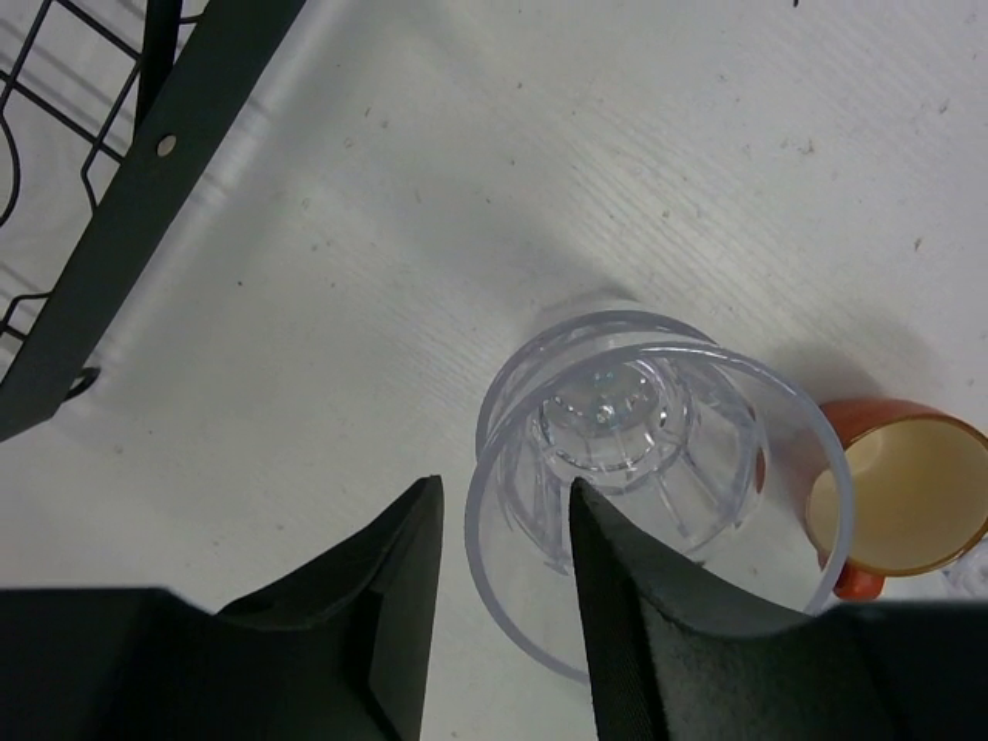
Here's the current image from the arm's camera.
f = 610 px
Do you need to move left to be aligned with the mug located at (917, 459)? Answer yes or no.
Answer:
No
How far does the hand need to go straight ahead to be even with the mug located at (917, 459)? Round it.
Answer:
Around 4 centimeters to go.
